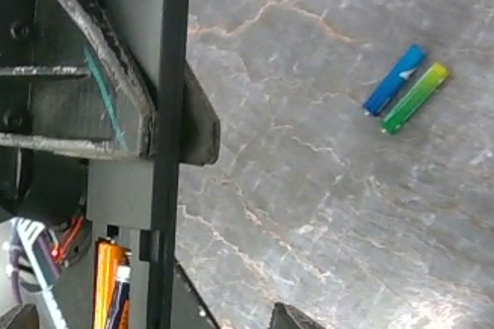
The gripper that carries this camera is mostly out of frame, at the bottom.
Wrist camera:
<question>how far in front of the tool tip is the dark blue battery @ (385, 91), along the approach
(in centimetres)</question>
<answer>19.2 centimetres in the pointing direction.</answer>
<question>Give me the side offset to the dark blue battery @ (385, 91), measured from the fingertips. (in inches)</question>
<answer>5.1 inches to the right, approximately.</answer>
